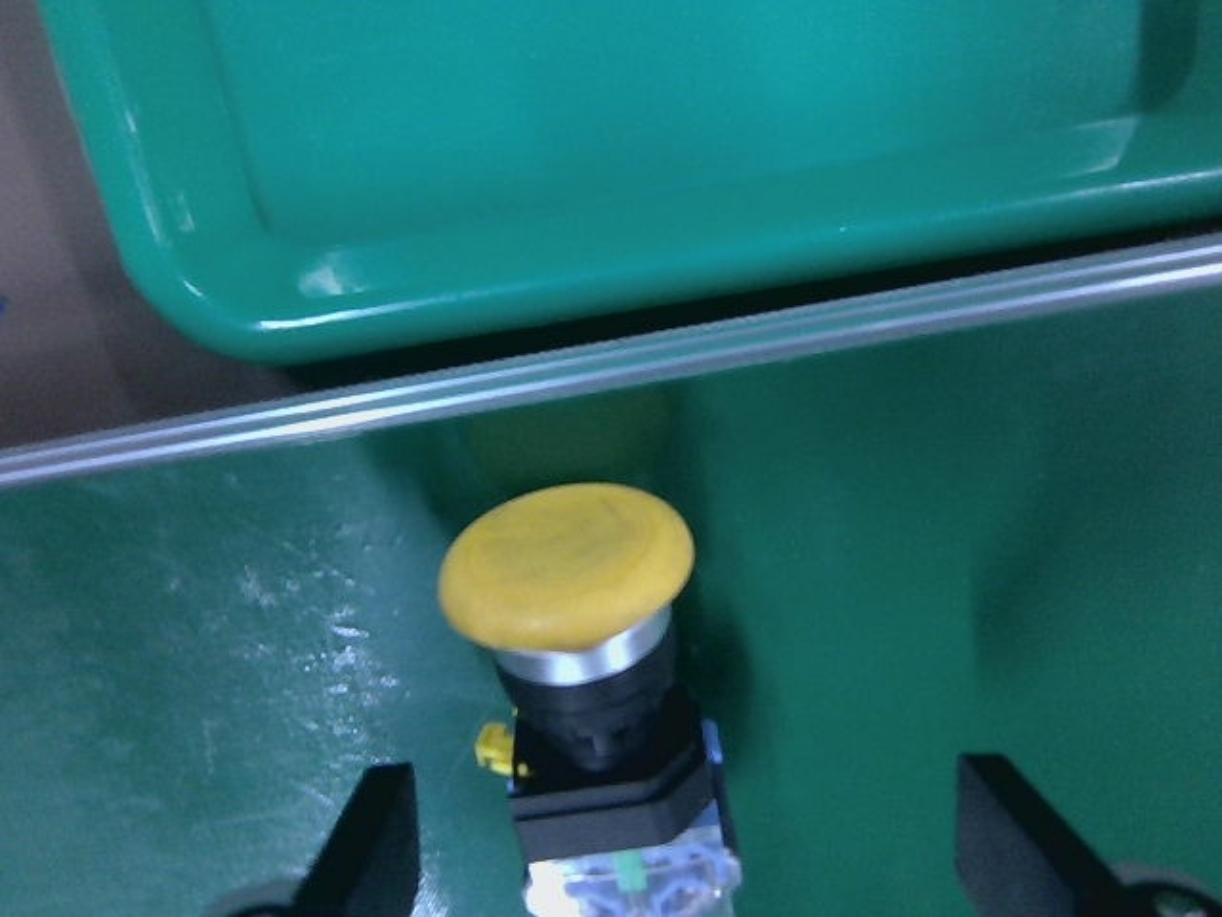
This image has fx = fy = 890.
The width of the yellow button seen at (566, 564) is 0.040 m.
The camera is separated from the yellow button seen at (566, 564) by 0.138 m.
